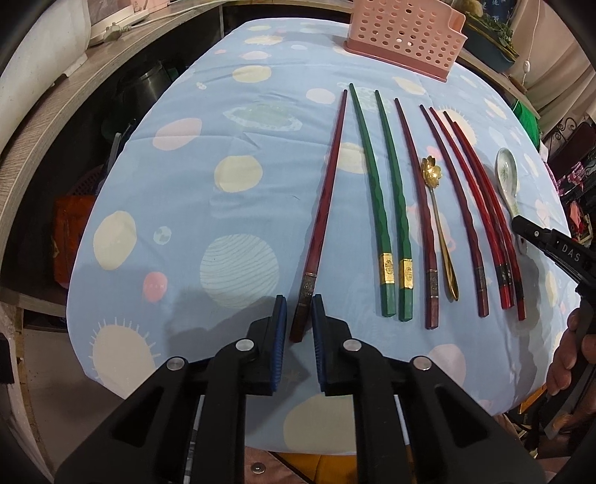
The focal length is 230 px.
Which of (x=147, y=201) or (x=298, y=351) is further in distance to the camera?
(x=147, y=201)

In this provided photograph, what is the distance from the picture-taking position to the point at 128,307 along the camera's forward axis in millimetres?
115

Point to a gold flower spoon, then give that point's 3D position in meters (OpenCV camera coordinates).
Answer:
[434, 185], at (0.114, -0.047, 0.165)

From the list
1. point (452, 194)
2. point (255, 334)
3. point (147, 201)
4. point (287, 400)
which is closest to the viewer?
point (255, 334)

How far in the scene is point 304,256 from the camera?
137mm

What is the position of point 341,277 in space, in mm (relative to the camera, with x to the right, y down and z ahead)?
(25, 22, 134)

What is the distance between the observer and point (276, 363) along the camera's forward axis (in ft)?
0.224

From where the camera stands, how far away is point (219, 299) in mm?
124

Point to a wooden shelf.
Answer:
[75, 86]

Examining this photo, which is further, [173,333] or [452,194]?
[452,194]

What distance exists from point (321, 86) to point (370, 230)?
0.563 feet

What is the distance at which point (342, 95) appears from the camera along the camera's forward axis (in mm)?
201

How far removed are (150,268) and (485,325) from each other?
0.814 ft

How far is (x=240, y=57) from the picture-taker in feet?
0.746

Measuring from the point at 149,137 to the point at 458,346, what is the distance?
311 mm

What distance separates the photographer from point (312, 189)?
15.5cm

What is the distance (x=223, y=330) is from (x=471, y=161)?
0.275 meters

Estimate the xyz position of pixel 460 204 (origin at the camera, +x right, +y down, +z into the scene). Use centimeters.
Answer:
(14.2, -3.2, 16.2)

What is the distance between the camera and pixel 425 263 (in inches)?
5.56
